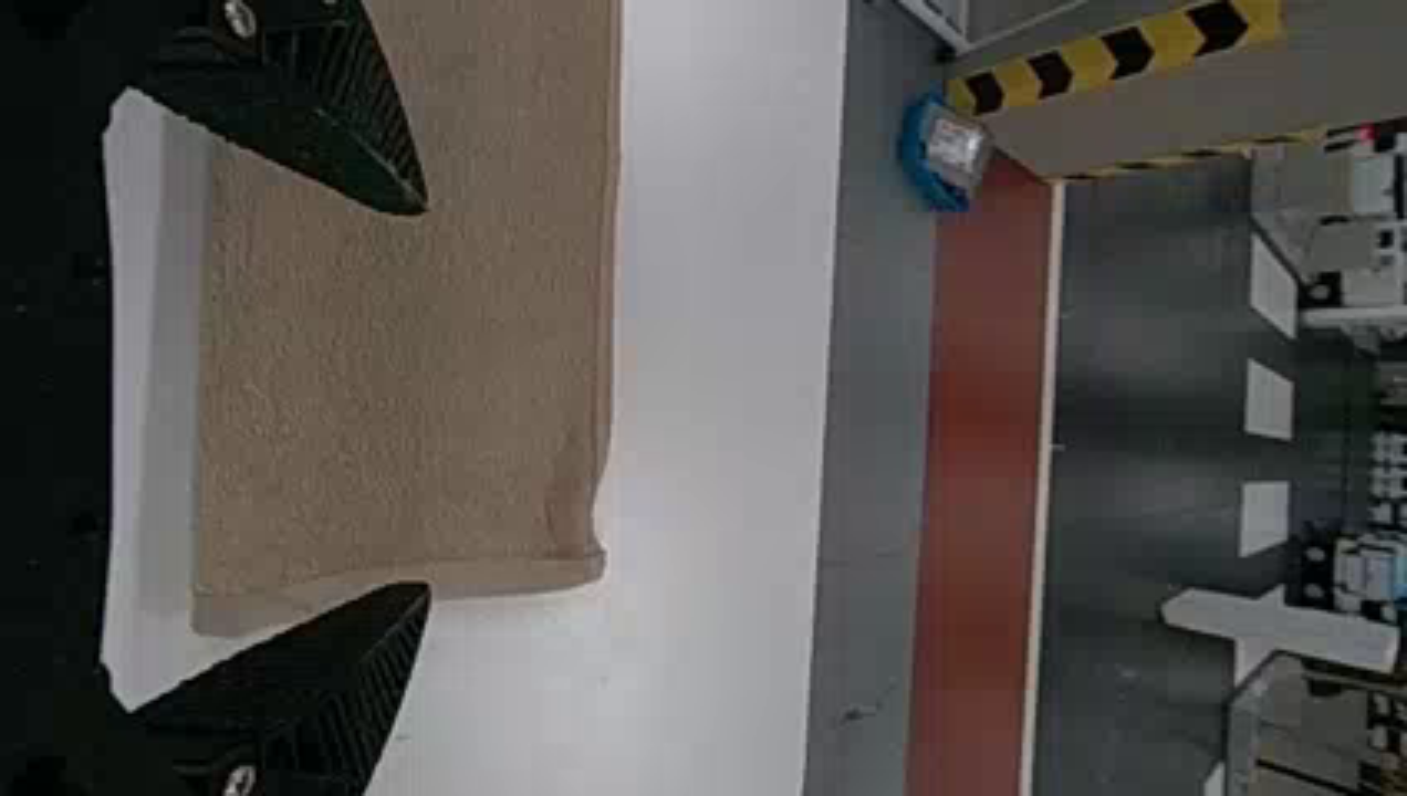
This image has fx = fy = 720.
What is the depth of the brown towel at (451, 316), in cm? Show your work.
Real size ≈ 16.4 cm
Endpoints: (202, 312), (607, 320)
Size in the image = √((607 − 202)² + (320 − 312)²) = 405 px
Depth = focal length × real size ÷ size in the image = 720 × 16.4 ÷ 405 = 29.2 cm
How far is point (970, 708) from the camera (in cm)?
237.6
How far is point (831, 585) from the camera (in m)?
1.819
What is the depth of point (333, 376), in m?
0.273
